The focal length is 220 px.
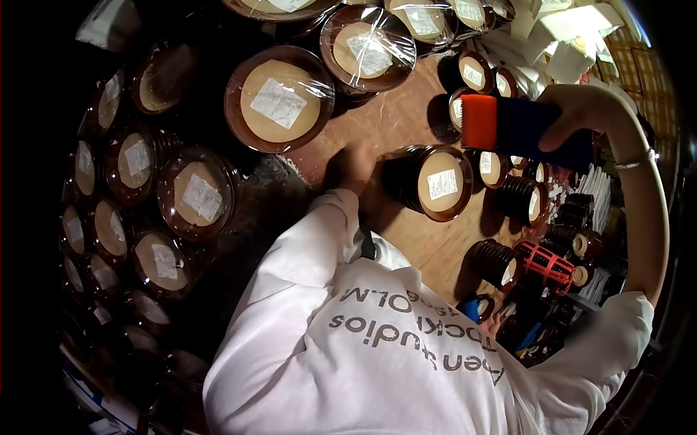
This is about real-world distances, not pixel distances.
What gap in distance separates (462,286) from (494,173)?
1.472 feet

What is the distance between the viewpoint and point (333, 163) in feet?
1.651

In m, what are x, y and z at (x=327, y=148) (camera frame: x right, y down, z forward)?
(-0.076, -0.167, 0.504)

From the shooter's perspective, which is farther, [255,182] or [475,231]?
[475,231]

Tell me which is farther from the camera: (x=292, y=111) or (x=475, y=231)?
(x=475, y=231)

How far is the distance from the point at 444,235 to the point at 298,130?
0.564m

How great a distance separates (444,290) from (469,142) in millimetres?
709

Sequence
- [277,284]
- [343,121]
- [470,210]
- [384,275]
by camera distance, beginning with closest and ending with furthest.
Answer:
1. [277,284]
2. [384,275]
3. [343,121]
4. [470,210]

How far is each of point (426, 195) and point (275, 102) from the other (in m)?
0.314

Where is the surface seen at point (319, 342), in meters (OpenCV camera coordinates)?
(-0.036, 0.110, 0.176)

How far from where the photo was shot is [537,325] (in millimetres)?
856

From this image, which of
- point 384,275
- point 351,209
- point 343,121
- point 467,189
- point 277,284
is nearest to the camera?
point 277,284

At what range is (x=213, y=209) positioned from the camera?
29.5 centimetres

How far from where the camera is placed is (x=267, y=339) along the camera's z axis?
163mm

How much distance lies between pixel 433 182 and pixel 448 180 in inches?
1.54

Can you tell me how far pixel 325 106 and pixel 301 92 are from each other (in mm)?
45

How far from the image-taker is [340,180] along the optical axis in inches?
18.69

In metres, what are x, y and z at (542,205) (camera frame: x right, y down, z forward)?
(0.620, -0.047, 0.565)

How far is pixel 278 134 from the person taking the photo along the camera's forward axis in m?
0.278

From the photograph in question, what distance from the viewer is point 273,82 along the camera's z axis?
0.803 ft

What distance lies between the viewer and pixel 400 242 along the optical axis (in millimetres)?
643

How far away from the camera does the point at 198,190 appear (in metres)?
0.282

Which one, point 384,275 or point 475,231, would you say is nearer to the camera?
point 384,275
